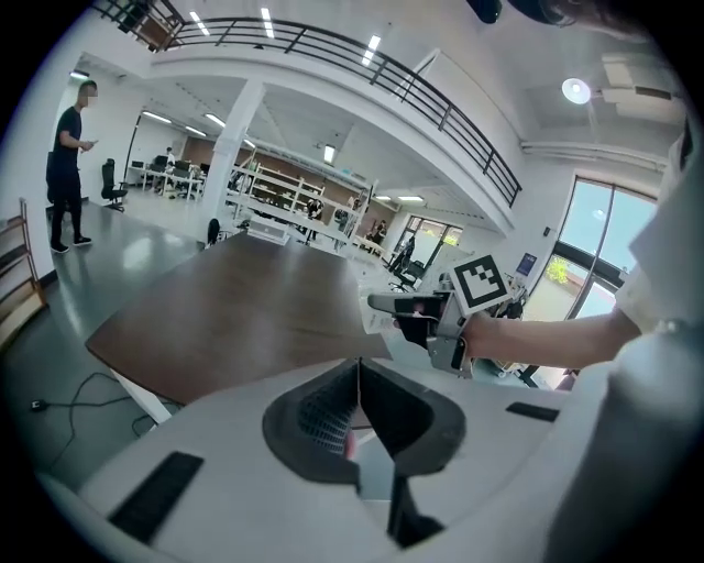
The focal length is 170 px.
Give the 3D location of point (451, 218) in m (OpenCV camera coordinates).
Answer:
(3.235, -2.022, 4.919)

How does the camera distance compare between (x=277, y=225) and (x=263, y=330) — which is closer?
(x=263, y=330)

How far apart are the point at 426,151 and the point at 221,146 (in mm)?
3087

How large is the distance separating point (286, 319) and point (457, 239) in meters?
5.84

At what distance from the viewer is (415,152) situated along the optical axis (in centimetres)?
224.8

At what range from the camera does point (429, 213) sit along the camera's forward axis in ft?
17.81

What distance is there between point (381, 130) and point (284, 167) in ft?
16.05

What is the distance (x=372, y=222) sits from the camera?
592.1cm

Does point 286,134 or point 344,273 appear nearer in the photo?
point 344,273

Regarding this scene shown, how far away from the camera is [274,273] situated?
2.351ft

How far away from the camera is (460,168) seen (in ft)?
8.10

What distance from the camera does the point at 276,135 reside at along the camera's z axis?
12.902ft

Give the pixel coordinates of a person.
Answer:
[66,165]

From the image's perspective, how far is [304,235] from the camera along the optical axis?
2604 millimetres

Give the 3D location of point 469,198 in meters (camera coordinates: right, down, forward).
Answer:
(2.386, -1.676, 2.866)

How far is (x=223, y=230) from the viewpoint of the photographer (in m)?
1.92

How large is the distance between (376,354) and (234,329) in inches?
17.27

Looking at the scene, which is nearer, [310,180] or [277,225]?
[277,225]
